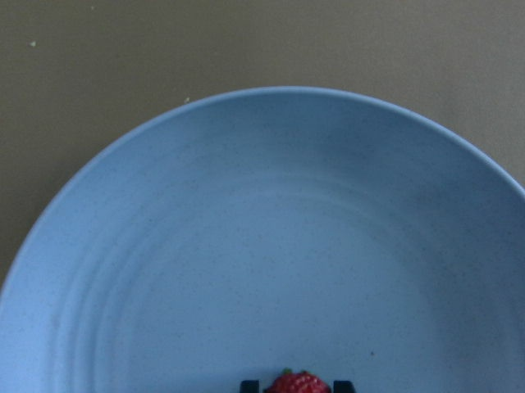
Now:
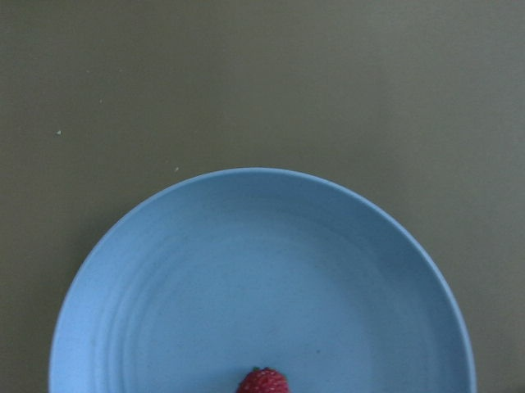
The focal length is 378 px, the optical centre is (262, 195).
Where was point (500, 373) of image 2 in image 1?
out of view
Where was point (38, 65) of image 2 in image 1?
out of view
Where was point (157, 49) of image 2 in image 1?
out of view
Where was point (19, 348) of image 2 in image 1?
out of view
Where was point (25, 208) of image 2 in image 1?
out of view
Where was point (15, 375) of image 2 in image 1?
out of view
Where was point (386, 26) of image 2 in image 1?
out of view
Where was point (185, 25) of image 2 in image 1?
out of view
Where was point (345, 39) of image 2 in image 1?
out of view
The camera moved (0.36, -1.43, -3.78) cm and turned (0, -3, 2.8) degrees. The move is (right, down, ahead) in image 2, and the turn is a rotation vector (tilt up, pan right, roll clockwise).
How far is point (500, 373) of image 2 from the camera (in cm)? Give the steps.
Same point in image 1: out of view, so can't triangulate
Depth by eye: about 19.2 cm
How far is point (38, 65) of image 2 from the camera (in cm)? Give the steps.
Same point in image 1: out of view, so can't triangulate
Depth by eye: about 24.4 cm
